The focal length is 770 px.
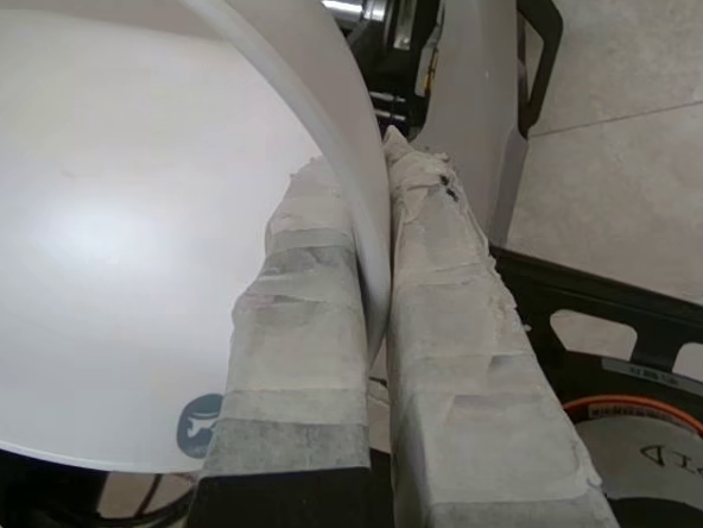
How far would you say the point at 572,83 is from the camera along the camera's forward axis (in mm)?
1160

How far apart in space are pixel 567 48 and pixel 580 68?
0.121 feet

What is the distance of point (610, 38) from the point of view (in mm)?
1110

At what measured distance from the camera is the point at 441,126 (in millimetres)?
983

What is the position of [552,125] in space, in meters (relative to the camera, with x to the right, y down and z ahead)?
(0.311, -0.217, 1.201)

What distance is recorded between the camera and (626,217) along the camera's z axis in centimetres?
125.8

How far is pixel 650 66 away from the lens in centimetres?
111.9

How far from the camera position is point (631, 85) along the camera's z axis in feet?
3.74

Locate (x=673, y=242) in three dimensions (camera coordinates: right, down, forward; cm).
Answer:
(51.7, -3.7, 126.3)

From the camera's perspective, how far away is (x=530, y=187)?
1.27m

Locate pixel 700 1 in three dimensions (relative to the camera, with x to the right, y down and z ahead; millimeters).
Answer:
(478, -361, 1055)

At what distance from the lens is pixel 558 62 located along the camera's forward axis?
1147mm

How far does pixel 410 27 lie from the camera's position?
3.259 ft
